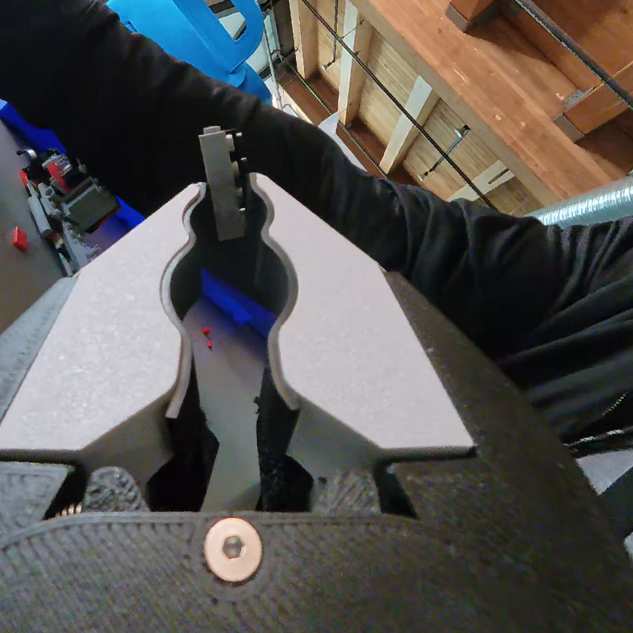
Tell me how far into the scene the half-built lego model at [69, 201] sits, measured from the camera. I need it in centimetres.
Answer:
Roughly 29 cm.
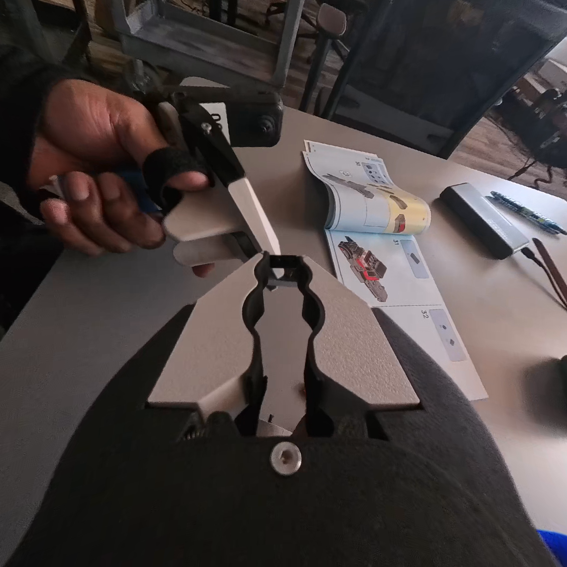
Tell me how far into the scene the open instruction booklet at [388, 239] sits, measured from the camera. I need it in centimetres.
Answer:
Roughly 32 cm.
